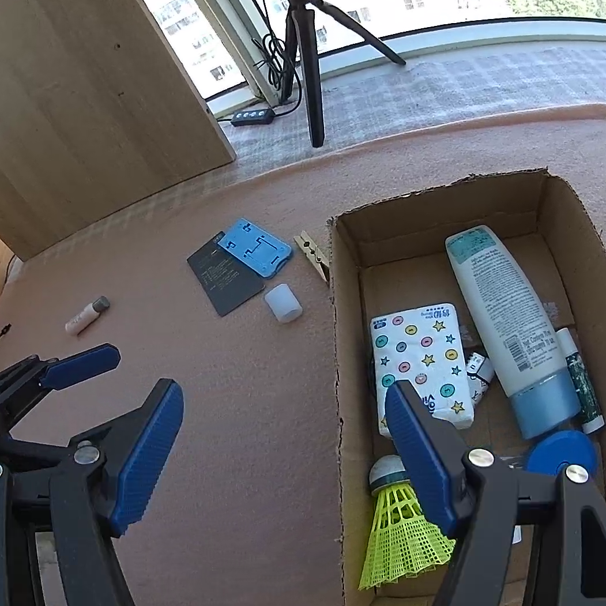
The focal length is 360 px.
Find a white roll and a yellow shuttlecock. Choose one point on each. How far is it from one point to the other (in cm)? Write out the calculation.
White roll: pixel (285, 306), depth ≈ 28.2 cm
Yellow shuttlecock: pixel (403, 546), depth ≈ 13.1 cm
Difference in the image plane ≈ 12.3 cm
Depth difference = 28.2 - 13.1 = 15.1 cm
Total distance = √(difference in the image plane² + depth difference²) = √(12.3² + 15.1²) = 19.5 cm
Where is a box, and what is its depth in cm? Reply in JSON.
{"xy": [391, 264], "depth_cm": 26.3}
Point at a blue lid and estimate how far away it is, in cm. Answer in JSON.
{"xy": [548, 402], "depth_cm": 15.1}
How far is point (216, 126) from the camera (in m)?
0.399
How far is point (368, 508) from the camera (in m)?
0.171
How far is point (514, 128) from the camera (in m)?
0.275
